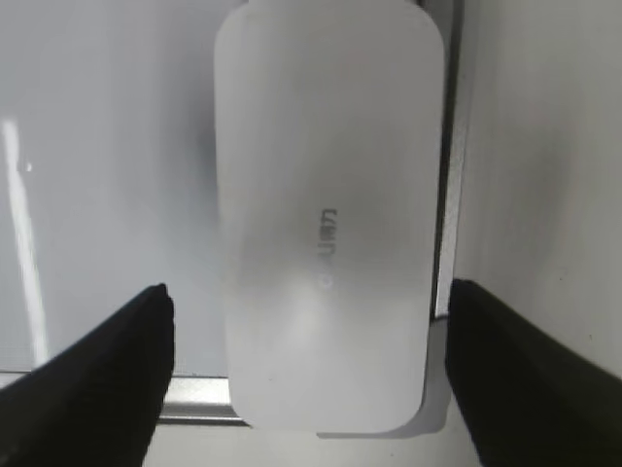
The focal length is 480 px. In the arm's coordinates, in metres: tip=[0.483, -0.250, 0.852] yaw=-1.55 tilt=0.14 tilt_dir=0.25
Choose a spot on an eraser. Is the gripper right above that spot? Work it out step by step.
Eraser: pixel (327, 224)
Where the gripper would land: (309, 271)
Error right in the image ≈ 0.005 m
Error up in the image ≈ 0.016 m
Image right, in the arm's axes = (cos(yaw), sin(yaw)) = (cos(-1.55), sin(-1.55)) = (0.021, -1.000)
Image up, in the arm's axes = (-sin(yaw), cos(yaw)) = (1.000, 0.021)
Move = error right · image right + error up · image up = 0.005 · (0.021, -1.000) + 0.016 · (1.000, 0.021) = (0.016, -0.005) m
Goal = tip + move = (0.483, -0.250) + (0.016, -0.005) = (0.499, -0.255) m
Distance to move = √(0.016² + (-0.005)²) = 0.017 m
Lined up (within 0.02 m)? 0.017 < 0.02, so yes
